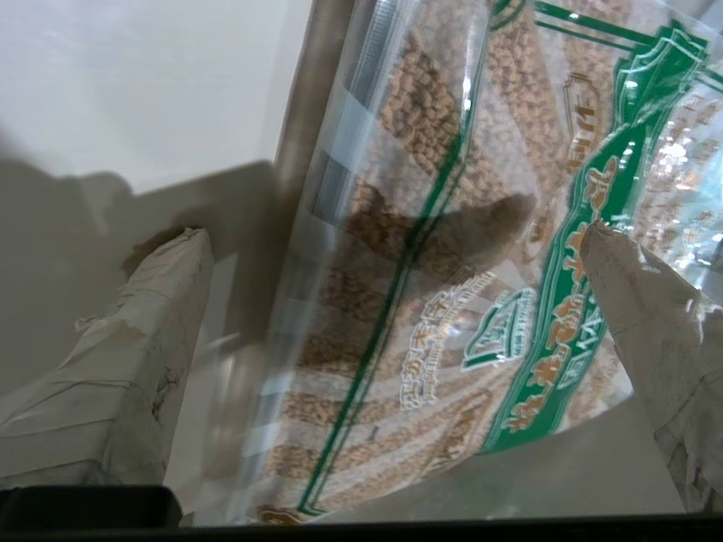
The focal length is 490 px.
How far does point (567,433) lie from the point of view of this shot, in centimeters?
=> 29.6
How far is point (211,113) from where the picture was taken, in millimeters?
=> 109
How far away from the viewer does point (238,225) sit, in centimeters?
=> 13.0
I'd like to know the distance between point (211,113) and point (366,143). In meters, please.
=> 0.036
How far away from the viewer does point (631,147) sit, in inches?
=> 7.0
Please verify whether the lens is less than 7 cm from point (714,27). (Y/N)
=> N
